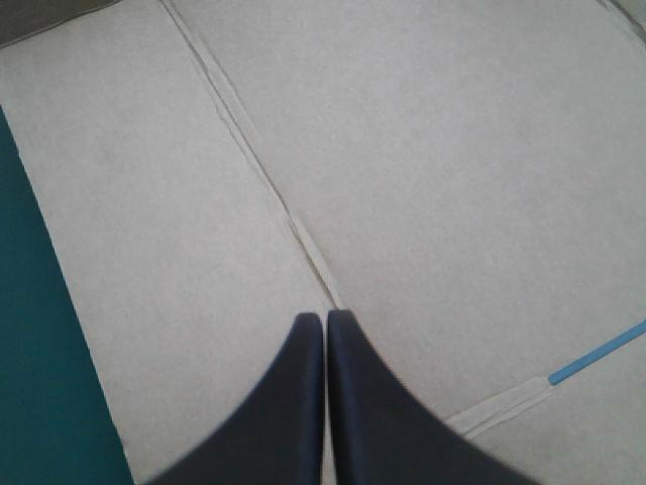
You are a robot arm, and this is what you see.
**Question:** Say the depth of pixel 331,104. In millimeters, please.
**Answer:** Close to 249 millimeters.

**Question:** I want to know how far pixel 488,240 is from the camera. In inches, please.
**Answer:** Estimated at 8.7 inches.

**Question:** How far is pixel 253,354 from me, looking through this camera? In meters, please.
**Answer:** Maybe 0.228 meters.

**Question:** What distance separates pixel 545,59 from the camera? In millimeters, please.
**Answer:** About 236 millimeters.

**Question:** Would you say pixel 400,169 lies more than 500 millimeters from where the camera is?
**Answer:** nope

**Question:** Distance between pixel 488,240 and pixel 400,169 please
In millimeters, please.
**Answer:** ~51 millimeters

